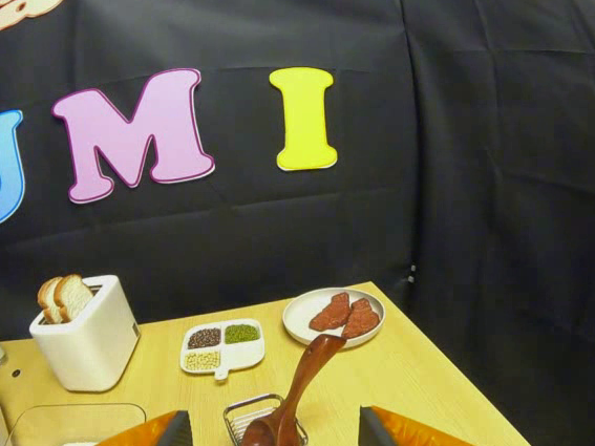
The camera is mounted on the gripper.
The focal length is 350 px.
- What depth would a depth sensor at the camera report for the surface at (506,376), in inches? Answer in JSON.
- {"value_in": 27.8}
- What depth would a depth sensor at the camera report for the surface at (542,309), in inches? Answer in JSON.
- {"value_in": 24.8}
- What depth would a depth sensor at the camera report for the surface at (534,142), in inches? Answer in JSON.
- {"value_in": 24.0}
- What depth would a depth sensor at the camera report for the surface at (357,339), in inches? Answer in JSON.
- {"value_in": 21.5}
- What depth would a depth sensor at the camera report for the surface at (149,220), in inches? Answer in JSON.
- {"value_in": 29.8}
